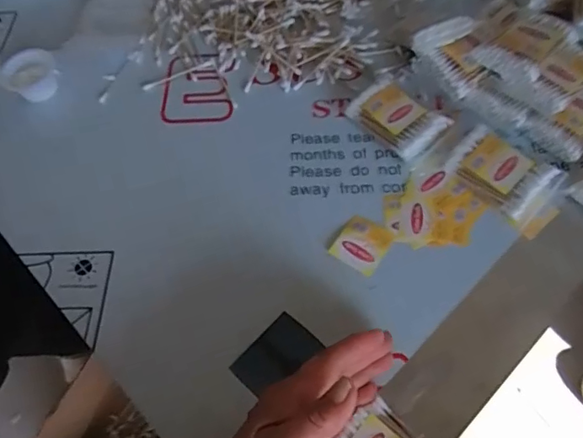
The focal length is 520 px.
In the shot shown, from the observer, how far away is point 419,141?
0.45 metres

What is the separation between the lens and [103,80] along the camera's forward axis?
0.53 meters

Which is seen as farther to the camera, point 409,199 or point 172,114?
point 172,114

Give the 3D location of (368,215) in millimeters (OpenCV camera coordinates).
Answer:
(64, -3, 434)

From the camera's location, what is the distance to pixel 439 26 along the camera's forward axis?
463mm

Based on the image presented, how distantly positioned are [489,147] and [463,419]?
21.6cm

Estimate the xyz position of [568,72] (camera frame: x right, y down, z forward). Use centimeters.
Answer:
(23.8, -12.6, 45.0)

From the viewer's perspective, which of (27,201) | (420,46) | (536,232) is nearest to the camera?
(536,232)

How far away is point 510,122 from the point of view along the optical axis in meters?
0.45

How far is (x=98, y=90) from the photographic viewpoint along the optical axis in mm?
523

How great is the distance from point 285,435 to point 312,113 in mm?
304

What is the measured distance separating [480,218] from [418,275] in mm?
74

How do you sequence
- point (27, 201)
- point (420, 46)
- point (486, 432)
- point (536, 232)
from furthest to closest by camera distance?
1. point (486, 432)
2. point (27, 201)
3. point (420, 46)
4. point (536, 232)

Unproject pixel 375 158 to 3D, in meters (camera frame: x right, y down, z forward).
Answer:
(0.075, -0.054, 0.465)

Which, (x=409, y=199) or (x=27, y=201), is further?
(x=27, y=201)

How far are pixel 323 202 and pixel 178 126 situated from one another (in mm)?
165

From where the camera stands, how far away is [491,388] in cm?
36.0

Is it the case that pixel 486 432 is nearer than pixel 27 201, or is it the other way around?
pixel 27 201

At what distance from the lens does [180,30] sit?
56.0 centimetres

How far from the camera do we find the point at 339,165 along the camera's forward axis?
1.518 feet

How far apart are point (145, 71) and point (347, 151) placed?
8.90 inches

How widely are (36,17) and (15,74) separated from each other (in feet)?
0.39

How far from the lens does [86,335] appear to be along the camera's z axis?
1.317ft
